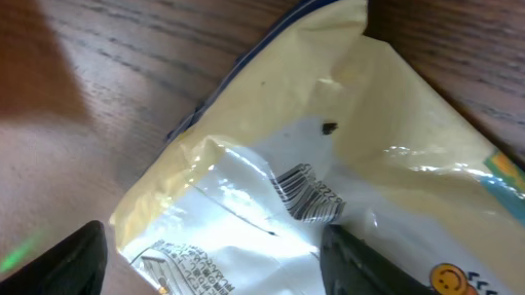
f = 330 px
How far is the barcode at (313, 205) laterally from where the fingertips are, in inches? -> right 1.0 inches
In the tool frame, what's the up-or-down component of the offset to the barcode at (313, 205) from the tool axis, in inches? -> up 0.7 inches
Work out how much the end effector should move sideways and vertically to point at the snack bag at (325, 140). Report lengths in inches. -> right 1.0 inches, then up 1.3 inches
